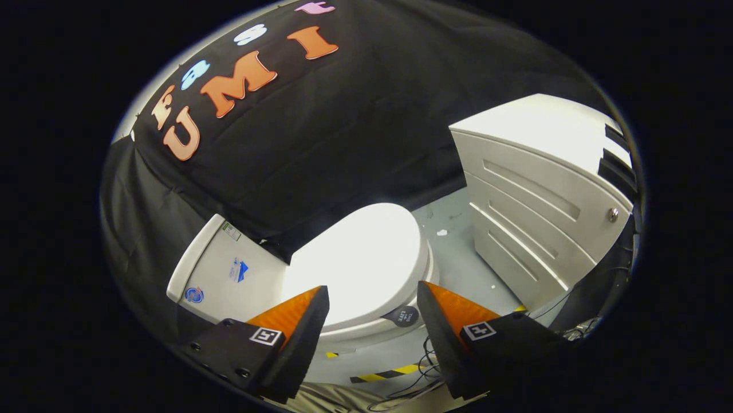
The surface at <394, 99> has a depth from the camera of 0.750 meters.
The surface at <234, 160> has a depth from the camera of 0.772 meters.
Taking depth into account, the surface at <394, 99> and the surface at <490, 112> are 0.599 meters apart.
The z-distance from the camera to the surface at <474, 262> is 0.662 meters.
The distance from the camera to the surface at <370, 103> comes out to 0.750 meters.
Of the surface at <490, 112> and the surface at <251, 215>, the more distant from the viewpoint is the surface at <251, 215>.
